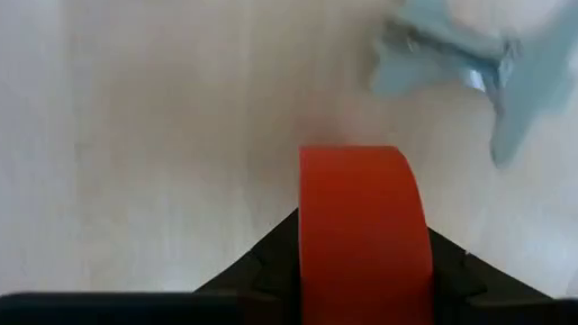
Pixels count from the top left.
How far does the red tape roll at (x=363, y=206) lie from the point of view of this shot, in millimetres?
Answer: Its depth is about 72 mm.
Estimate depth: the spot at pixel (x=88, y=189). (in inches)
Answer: Close to 5.0 in.
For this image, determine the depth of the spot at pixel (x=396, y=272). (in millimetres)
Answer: Estimated at 66 mm.
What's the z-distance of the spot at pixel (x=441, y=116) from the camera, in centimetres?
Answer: It's 12.5 cm away.
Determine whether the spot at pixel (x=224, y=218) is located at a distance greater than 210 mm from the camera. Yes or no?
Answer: No.
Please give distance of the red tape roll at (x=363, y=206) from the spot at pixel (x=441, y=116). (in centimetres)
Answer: The distance is about 7.0 cm.
